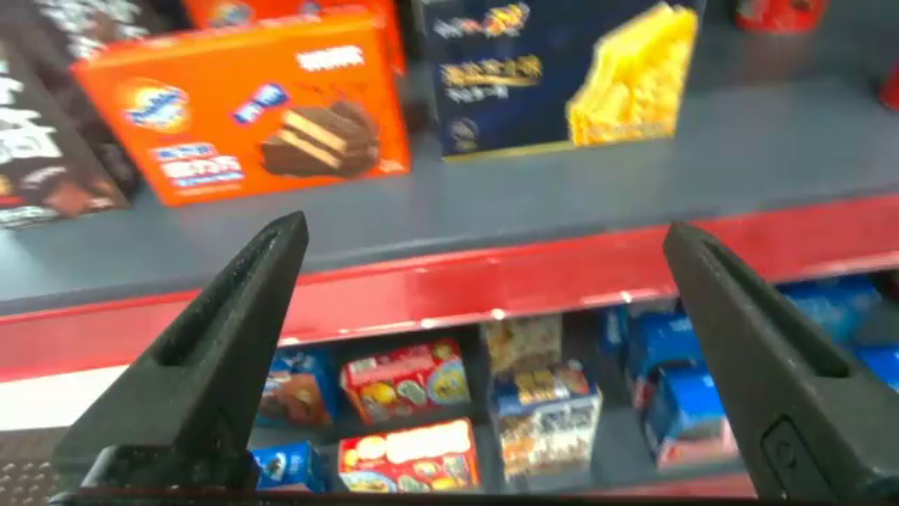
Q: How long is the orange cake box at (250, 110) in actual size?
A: 0.174 m or so.
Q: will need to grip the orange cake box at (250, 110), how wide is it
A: That'd be about 0.105 m.
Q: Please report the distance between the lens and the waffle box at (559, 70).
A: Its depth is about 0.283 m.
